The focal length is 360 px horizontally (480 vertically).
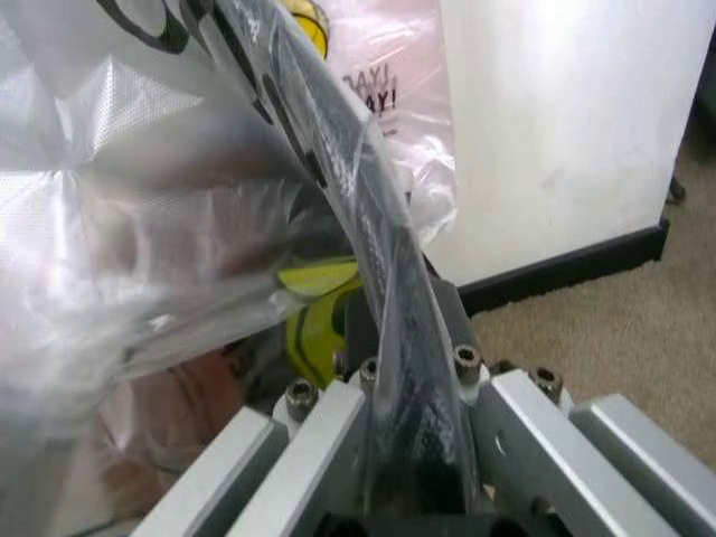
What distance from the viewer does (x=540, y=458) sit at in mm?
66

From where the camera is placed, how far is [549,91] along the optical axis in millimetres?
429

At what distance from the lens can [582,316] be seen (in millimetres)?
543

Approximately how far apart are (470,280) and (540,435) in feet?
1.684

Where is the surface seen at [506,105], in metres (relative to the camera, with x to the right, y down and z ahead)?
(0.181, -0.149, 0.433)

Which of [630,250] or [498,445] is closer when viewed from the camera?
[498,445]

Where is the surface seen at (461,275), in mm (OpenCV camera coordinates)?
(162, 5, 553)

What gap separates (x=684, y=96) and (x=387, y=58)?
399 mm

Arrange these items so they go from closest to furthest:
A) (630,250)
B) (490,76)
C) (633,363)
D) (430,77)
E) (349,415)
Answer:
(349,415)
(430,77)
(490,76)
(633,363)
(630,250)

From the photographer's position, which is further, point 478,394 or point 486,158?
point 486,158

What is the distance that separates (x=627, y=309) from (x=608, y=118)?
8.68 inches

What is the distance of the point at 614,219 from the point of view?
0.531 m

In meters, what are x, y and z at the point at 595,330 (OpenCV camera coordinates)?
(0.350, 0.064, 0.524)

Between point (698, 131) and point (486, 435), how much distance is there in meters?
0.892

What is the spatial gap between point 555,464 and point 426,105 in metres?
0.316

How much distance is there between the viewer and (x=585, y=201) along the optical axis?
511 mm

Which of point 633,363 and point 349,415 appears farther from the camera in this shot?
point 633,363

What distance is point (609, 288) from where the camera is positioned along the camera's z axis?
56.0cm

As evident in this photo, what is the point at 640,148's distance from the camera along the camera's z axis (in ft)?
1.566

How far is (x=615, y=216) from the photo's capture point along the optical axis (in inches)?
20.78

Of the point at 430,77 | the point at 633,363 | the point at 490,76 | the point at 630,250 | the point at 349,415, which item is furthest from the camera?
the point at 630,250

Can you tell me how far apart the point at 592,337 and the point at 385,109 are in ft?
1.314

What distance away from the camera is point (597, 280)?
0.573 meters
